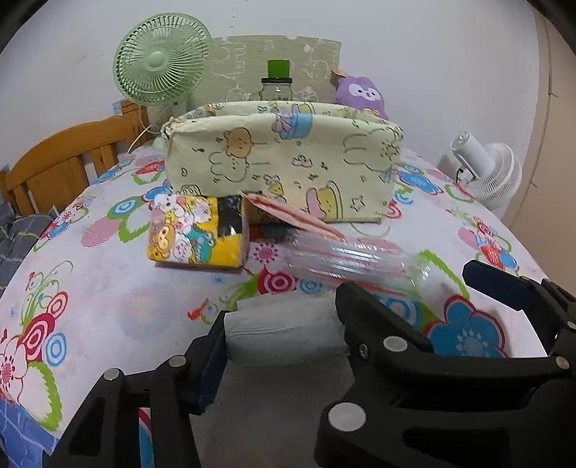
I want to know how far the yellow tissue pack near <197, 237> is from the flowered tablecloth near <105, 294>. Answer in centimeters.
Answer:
9.1
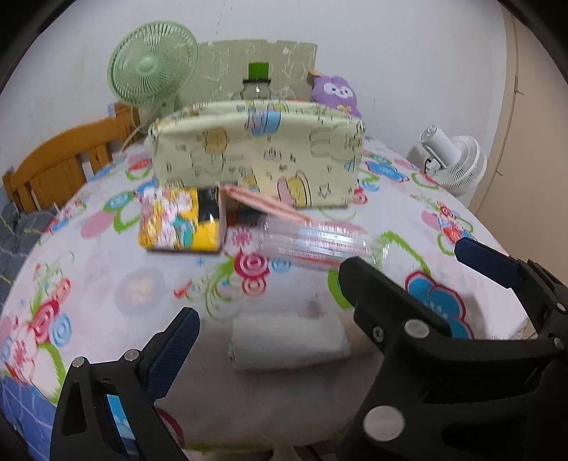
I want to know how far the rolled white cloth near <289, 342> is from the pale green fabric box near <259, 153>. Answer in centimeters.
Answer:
14.7
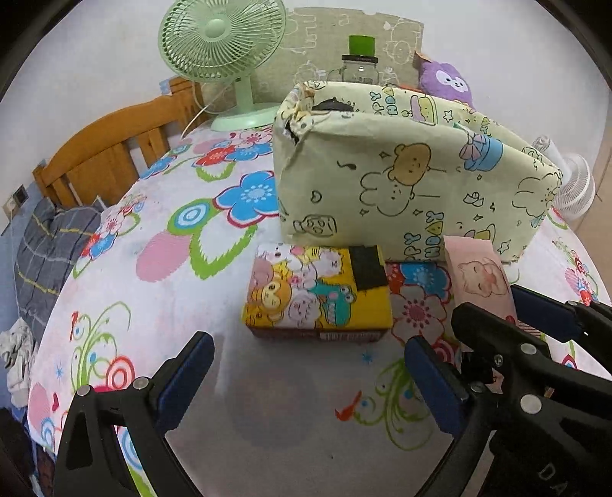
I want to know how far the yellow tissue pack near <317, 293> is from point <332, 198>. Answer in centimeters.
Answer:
4.7
